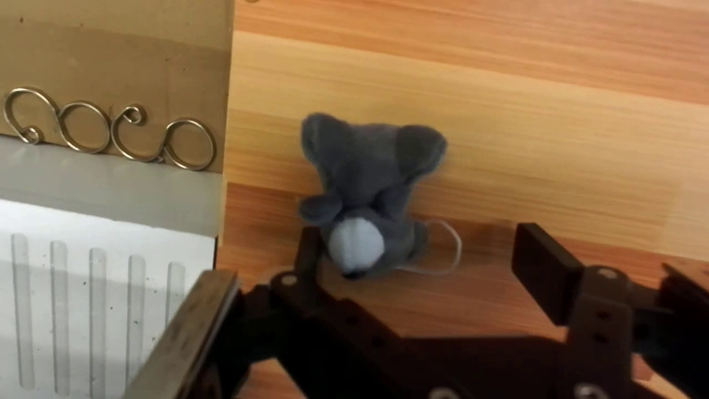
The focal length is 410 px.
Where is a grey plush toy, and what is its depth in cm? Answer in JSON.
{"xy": [368, 167], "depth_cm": 14.1}
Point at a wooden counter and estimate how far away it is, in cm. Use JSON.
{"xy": [554, 138], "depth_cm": 15.7}
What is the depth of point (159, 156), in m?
0.285
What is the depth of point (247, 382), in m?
0.199
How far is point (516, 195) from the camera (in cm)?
16.4
